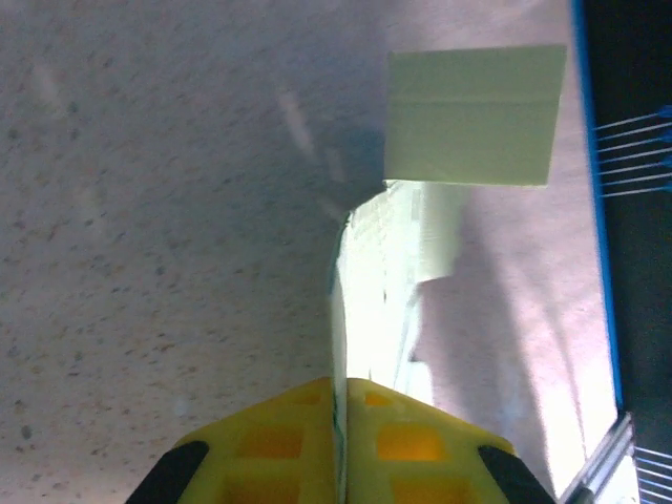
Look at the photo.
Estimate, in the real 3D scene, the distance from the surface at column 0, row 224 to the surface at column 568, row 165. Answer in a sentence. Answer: That's roughly 626 millimetres.
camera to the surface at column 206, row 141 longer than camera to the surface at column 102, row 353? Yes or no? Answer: Yes.
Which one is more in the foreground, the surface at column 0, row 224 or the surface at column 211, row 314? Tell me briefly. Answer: The surface at column 0, row 224.
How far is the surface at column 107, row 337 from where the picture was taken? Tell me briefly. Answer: 190 millimetres from the camera.
